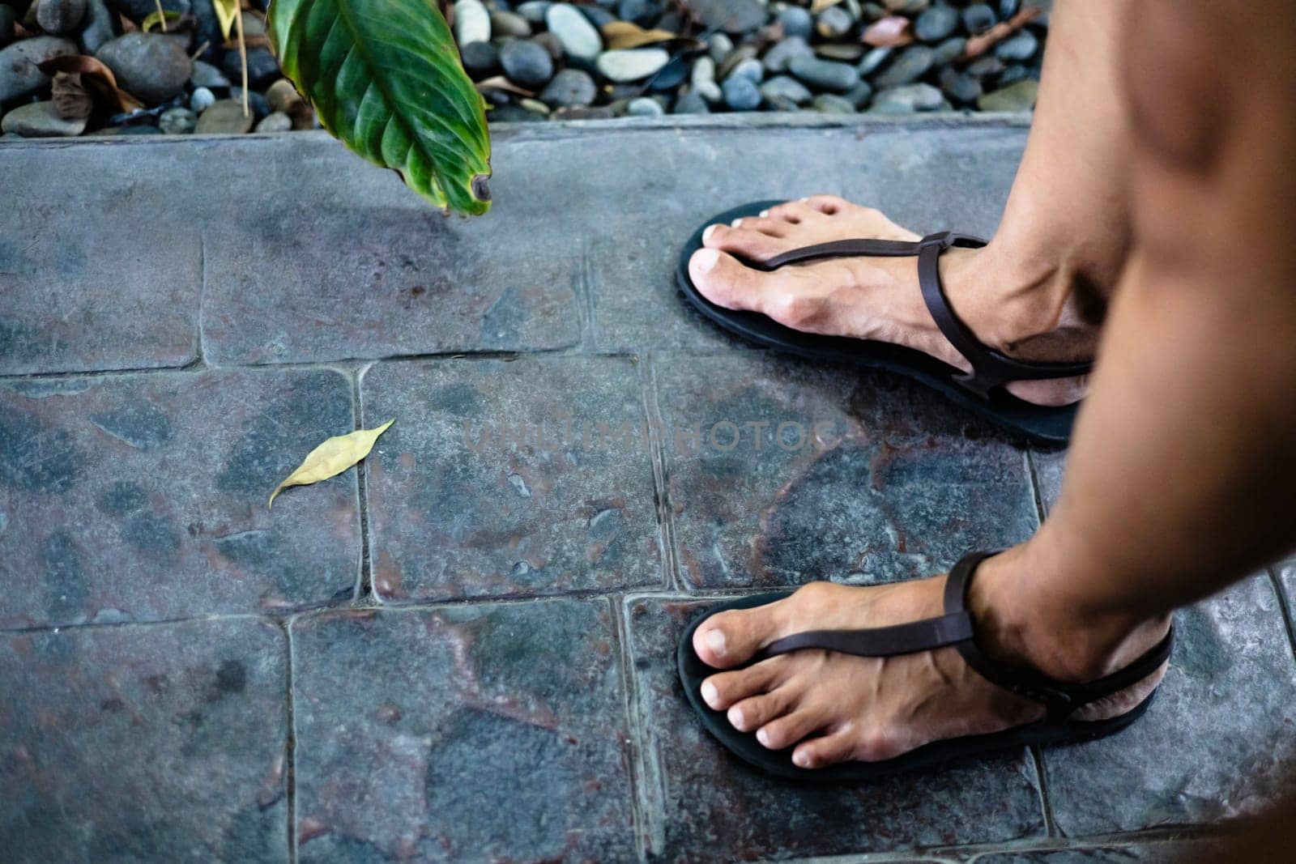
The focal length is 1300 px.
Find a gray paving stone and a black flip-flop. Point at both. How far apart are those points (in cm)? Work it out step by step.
Gray paving stone: pixel (831, 482), depth: about 78.1 cm
Black flip-flop: pixel (922, 641), depth: about 65.6 cm
Offset in the image plane: about 8.1 cm
Depth offset = 78.1 - 65.6 = 12.5 cm
Distance = sqrt(offset in the image plane^2 + depth offset^2) = sqrt(8.1^2 + 12.5^2) = 14.9 cm
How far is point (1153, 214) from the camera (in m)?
0.49
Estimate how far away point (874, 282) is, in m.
0.79
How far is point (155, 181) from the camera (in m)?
0.83
